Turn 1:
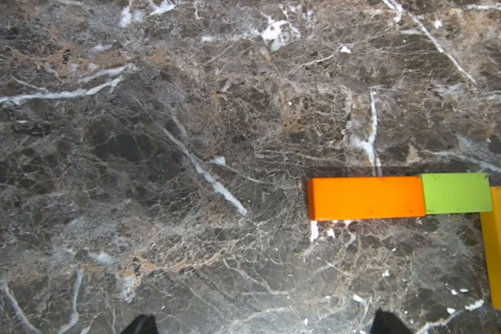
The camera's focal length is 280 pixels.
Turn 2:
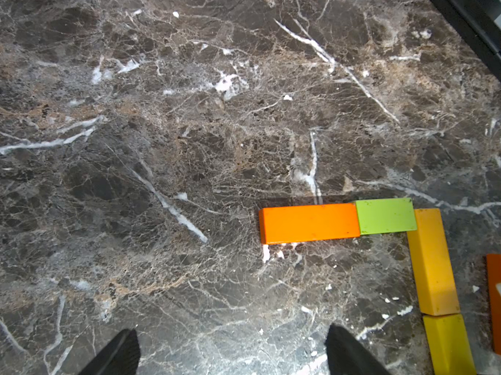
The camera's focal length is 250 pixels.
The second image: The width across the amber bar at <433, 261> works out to 34 millimetres.
